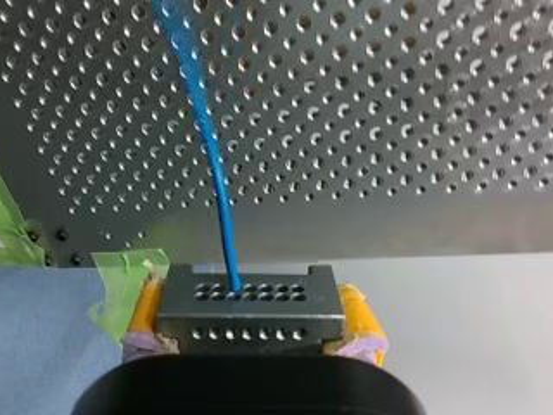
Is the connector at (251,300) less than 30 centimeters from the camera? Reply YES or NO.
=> YES
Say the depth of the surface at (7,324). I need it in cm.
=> Estimated at 61.1 centimeters.
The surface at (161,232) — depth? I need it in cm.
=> Roughly 43.6 centimeters.
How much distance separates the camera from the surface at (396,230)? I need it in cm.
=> The camera is 41.0 centimeters from the surface at (396,230).
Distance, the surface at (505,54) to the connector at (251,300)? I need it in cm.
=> Somewhere around 26.3 centimeters.
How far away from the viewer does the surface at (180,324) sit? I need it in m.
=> It's about 0.122 meters away.
